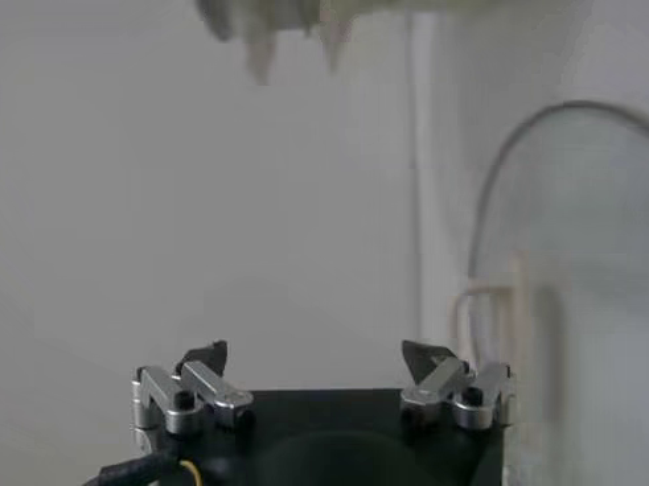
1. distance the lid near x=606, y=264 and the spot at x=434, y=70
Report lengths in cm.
36.9 cm.
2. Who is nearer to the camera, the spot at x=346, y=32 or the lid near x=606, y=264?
The lid near x=606, y=264.
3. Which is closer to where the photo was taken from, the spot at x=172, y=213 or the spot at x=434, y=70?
The spot at x=434, y=70.
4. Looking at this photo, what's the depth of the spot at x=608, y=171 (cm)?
22.8 cm.
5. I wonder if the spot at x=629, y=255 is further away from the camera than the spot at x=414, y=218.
No.
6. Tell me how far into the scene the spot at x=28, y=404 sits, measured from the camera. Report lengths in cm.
66.7 cm.
